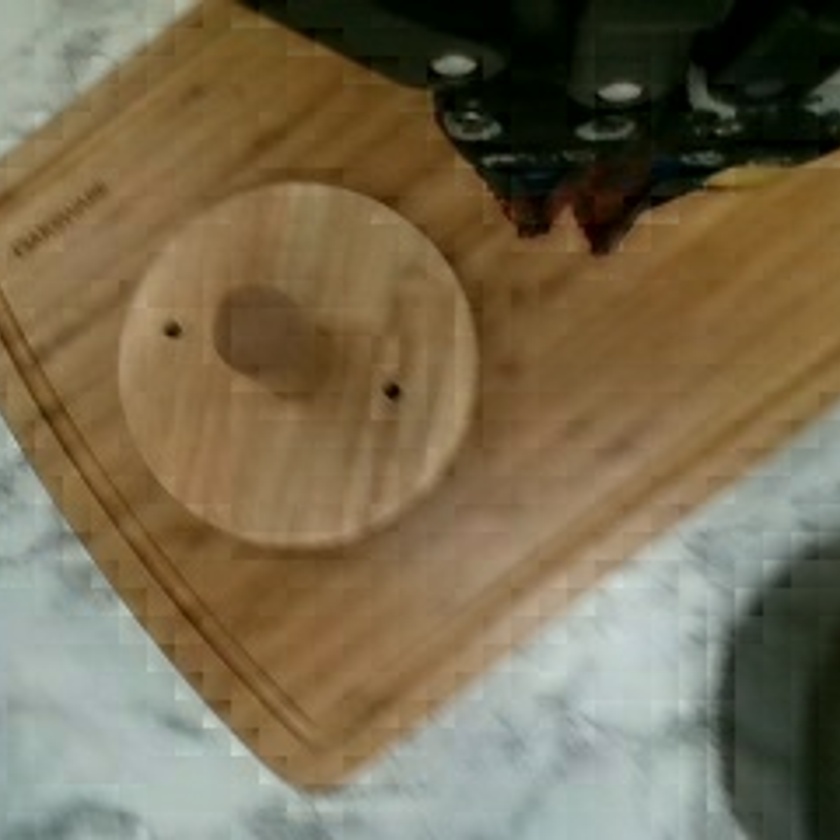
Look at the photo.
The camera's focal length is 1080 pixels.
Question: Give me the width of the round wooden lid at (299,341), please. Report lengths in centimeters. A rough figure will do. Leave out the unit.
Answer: 14

